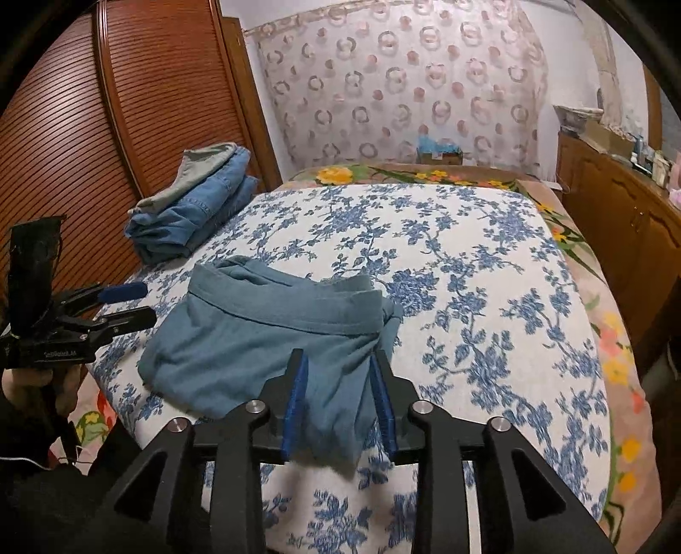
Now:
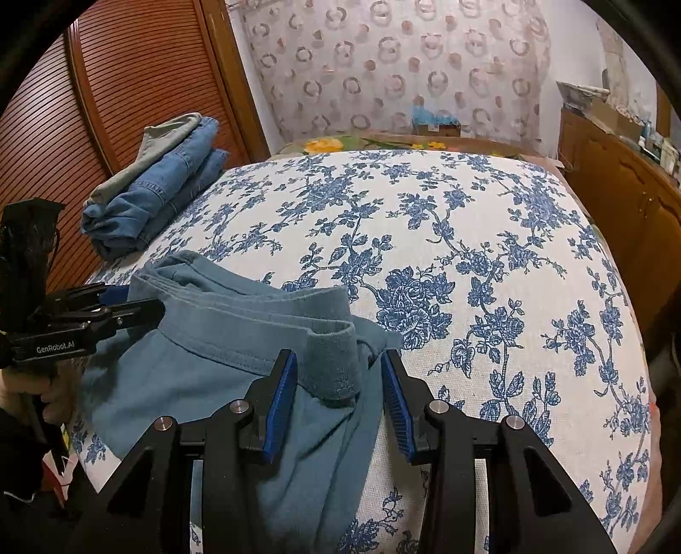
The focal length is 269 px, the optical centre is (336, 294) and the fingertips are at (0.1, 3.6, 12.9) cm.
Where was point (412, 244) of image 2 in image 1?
[410, 255]
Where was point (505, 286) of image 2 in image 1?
[474, 279]
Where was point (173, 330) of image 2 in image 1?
[235, 309]
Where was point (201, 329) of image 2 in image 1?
[262, 306]
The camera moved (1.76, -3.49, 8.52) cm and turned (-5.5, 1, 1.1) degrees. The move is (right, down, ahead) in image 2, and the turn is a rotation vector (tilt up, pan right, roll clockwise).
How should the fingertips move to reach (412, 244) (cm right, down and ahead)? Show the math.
Same point in image 1: (410, 255)
Lens distortion: small
Without the rotation = (410, 255) rotated by (5.5, -1, -1.1) degrees = (405, 227)
Shift in y = 227 - 244 = -17 px
Pixels from centre = 227 - 294 = -67 px
Depth = (focal length × move down - pixels from centre × move ahead) / shift = (269 × (-3.49) - (-67) × 8.52) / (-17) = (-938.81 - (-570.84)) / (-17) = -367.97 / (-17) = 21.6 cm
Right of the camera ≈ 6.3 cm
Down from the camera ≈ -4.2 cm
Offset = (right, down, depth) - fingertips = (6.3, -4.2, 21.6) - (0.1, 3.6, 12.9) = (6.2, -7.8, 8.7) cm
Would the fingertips close on that exact spot? no
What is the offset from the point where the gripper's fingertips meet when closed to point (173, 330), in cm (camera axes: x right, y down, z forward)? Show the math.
Same point in image 1: (235, 309)
Lens distortion: too large to triangulate
Estimated depth ≈ 17.4 cm
Right of the camera ≈ -12.3 cm
Down from the camera ≈ 2.7 cm
Offset = (right, down, depth) - fingertips = (-12.3, 2.7, 17.4) - (0.1, 3.6, 12.9) = (-12.4, -0.9, 4.5) cm
Would the fingertips close on that exact spot? no
